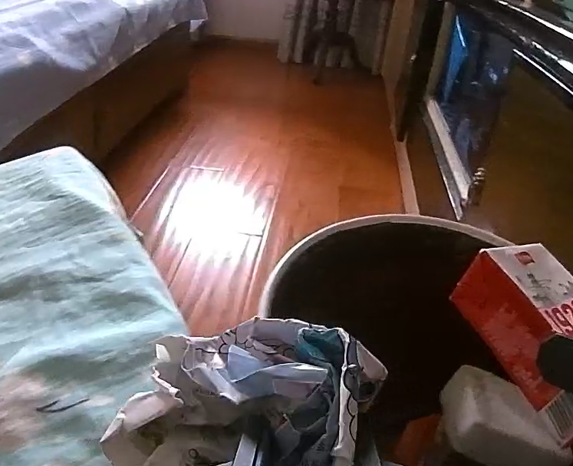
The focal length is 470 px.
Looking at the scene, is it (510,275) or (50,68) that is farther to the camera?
(50,68)

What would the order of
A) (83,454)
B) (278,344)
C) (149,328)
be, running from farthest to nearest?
1. (149,328)
2. (83,454)
3. (278,344)

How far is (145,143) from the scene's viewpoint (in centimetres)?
148.1

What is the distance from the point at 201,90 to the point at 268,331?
196.0cm

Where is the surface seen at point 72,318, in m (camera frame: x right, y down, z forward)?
(-0.114, 0.042, 0.231)

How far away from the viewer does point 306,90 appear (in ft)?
6.720

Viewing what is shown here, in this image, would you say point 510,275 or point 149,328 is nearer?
point 510,275

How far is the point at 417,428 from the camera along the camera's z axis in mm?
276

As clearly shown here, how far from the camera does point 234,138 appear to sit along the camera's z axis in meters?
1.566

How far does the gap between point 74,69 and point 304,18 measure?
5.177 ft

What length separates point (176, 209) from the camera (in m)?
1.191

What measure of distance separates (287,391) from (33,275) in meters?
0.211

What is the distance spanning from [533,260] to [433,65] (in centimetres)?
109.0

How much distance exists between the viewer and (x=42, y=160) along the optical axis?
359 millimetres

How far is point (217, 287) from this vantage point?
0.975 metres

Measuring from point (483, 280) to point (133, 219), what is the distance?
1062 mm

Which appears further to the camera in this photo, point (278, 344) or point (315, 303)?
point (315, 303)

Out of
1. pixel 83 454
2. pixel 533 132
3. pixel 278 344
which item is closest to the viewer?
pixel 278 344

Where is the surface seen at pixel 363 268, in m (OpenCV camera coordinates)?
(0.045, 0.020, 0.272)

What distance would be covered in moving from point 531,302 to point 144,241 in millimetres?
1005

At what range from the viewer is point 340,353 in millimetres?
111

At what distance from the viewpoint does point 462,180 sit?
0.791 m

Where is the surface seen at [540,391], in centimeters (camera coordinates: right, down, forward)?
(10.1, 6.0, 16.1)
